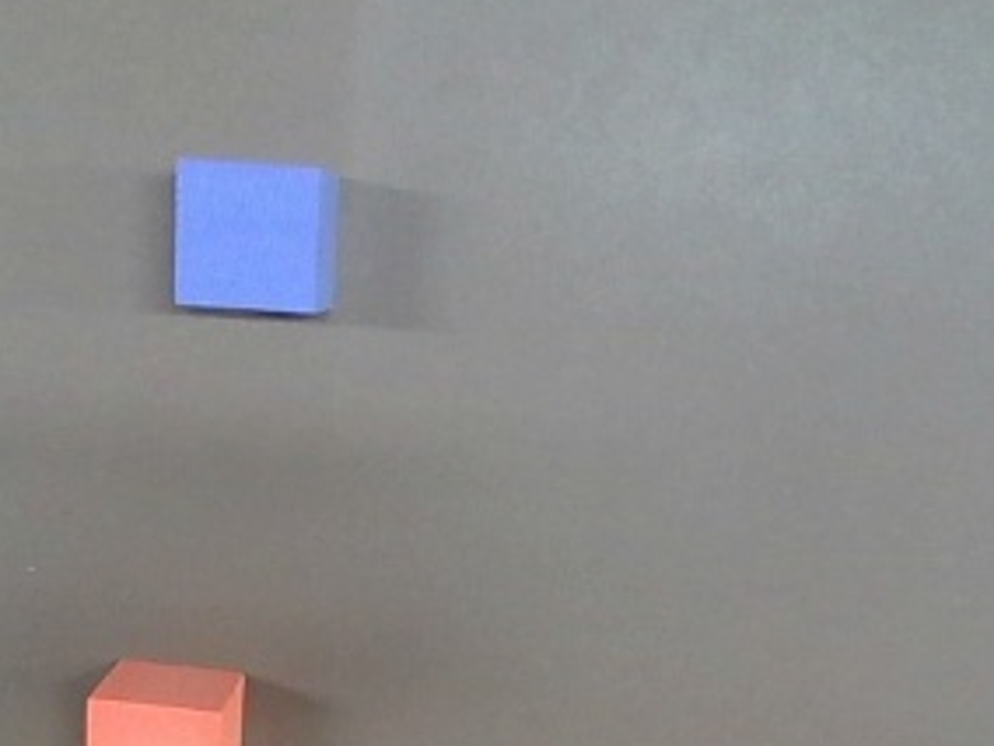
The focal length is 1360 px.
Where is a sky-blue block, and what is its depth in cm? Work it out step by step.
Pixel: (257, 225)
Endpoints: (176, 233), (334, 241)
Size in the image = sqrt((334 - 176)^2 + (241 - 233)^2) = 158 px
Actual size ≈ 6.6 cm
Distance from the camera = focal length * actual size / size in the image = 1360 * 6.6 / 158 = 56.8 cm
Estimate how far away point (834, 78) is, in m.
0.598
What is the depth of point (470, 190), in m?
0.614
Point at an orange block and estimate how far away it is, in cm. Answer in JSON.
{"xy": [162, 723], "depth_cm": 61.6}
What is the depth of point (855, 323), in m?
0.623
